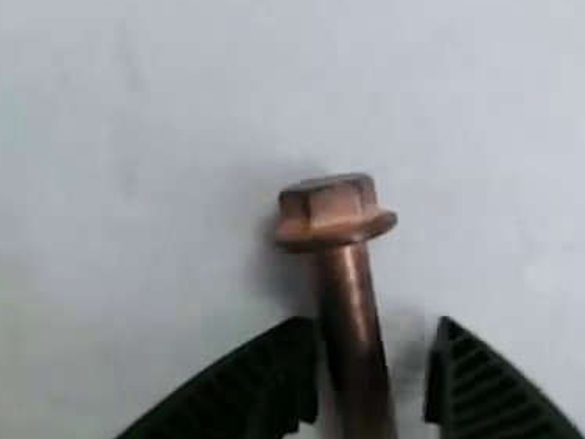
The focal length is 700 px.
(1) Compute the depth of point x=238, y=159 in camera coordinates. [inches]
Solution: 4.8in
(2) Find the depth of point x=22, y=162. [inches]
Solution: 4.8in
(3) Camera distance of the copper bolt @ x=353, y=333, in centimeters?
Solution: 11.5cm
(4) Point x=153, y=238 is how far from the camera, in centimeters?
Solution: 12.3cm
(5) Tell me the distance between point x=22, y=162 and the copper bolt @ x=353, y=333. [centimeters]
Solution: 6.2cm
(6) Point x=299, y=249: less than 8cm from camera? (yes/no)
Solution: no
